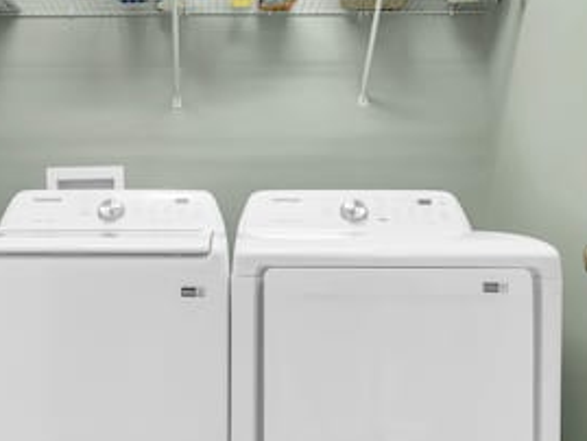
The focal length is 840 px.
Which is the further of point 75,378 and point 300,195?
point 300,195

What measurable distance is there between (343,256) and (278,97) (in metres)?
0.95

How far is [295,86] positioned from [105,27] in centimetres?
59

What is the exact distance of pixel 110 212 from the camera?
2.06m

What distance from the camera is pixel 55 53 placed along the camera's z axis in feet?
7.95

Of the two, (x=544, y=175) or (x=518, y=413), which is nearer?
(x=518, y=413)

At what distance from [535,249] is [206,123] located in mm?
1116

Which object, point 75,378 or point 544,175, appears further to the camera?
point 544,175

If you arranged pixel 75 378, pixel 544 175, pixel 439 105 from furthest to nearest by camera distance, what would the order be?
pixel 439 105, pixel 544 175, pixel 75 378

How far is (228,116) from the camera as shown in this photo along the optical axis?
2.49m

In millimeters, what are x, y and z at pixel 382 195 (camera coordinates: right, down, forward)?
(223, -63, 2174)

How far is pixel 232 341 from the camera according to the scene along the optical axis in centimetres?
167

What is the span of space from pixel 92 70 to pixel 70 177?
35cm

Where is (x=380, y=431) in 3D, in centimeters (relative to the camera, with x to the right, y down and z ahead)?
(17, 42, 167)

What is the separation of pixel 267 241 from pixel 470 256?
1.37 feet

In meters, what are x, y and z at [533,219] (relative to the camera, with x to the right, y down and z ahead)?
(0.61, 0.00, 2.23)

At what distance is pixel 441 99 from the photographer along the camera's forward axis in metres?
2.54

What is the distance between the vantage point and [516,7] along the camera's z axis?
233cm

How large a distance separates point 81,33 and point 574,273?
1499 mm

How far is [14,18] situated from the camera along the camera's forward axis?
7.89 feet

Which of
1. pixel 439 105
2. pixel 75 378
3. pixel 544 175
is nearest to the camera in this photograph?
pixel 75 378

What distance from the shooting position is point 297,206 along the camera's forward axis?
7.11 ft

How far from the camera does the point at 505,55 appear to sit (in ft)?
7.93
